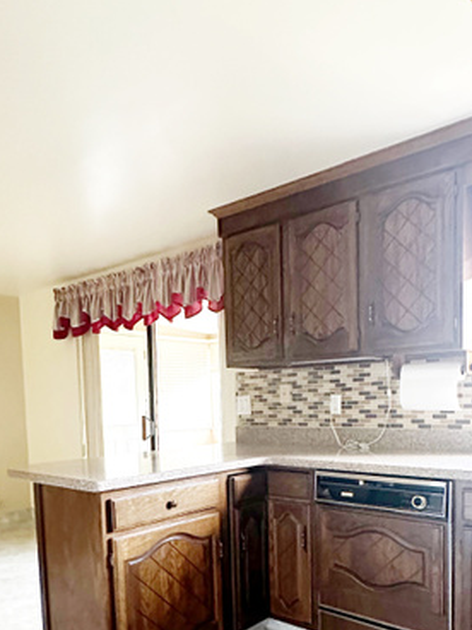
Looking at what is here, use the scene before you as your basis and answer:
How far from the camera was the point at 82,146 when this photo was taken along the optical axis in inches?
107

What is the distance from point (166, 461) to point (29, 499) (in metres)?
3.80

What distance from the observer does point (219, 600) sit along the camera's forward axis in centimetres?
225

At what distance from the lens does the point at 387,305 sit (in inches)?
103

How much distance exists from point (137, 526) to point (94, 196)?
1958 millimetres

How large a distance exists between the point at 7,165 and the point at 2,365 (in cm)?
312

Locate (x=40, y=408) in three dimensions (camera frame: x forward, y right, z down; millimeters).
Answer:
(5428, -1935, 971)

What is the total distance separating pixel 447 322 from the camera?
242 centimetres

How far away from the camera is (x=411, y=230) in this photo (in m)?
2.60

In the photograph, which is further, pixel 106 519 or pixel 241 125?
pixel 241 125

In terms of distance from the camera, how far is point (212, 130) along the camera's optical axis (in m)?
2.59

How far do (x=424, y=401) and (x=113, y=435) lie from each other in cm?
305

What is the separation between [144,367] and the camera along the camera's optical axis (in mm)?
4794

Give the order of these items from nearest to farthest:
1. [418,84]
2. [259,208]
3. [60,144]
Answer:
[418,84]
[60,144]
[259,208]

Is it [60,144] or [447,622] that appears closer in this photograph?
[447,622]

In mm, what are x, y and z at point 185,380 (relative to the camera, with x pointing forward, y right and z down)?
(4877, -443, 629)

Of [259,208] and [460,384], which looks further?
[259,208]

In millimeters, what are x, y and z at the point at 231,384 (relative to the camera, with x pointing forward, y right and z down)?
(3703, -26, 501)

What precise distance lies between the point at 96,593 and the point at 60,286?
3617mm

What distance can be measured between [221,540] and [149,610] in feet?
1.52

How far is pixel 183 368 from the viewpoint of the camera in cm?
489

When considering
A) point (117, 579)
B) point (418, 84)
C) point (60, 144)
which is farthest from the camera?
point (60, 144)

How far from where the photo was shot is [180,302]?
3997mm
